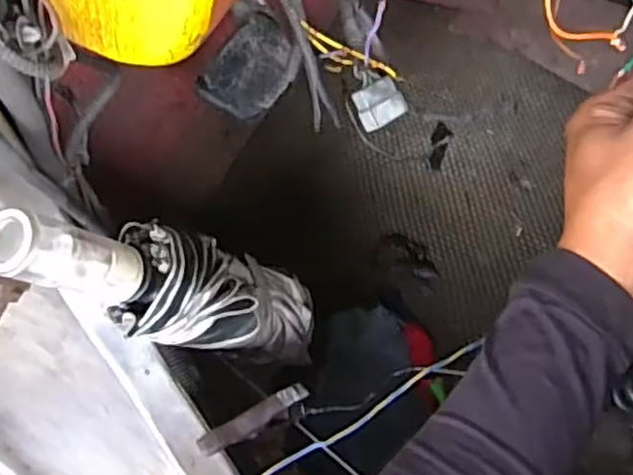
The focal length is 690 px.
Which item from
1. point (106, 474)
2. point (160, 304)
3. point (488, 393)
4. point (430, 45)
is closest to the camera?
point (488, 393)

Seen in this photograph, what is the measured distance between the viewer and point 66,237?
1.062ft

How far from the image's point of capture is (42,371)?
68.2 cm

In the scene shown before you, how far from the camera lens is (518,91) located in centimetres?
76.5

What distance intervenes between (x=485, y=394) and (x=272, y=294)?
20.8 cm

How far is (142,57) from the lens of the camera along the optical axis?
11.58 inches

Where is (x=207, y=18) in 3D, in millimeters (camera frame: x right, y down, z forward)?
(-40, -81, 257)

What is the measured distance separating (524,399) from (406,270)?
355 millimetres

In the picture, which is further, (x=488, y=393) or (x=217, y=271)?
(x=217, y=271)

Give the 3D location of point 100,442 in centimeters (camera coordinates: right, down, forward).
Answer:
(-20.2, 19.2, 64.9)

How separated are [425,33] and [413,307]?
0.352m

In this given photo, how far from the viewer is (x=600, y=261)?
0.326 metres

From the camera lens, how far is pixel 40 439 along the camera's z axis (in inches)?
26.16

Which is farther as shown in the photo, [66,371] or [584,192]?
[66,371]

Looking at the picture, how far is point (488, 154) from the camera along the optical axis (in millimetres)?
732

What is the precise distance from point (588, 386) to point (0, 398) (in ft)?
1.853

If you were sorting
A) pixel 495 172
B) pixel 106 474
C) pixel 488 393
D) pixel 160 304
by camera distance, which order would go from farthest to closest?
1. pixel 495 172
2. pixel 106 474
3. pixel 160 304
4. pixel 488 393

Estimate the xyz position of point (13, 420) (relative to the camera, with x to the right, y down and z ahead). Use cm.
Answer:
(-29.1, 17.5, 66.7)

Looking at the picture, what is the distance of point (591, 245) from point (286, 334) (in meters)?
0.248

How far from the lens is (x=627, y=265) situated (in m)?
0.325

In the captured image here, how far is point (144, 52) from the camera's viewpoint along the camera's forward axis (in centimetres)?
29.0

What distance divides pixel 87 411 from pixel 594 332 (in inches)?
19.79

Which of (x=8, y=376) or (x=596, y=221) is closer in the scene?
(x=596, y=221)
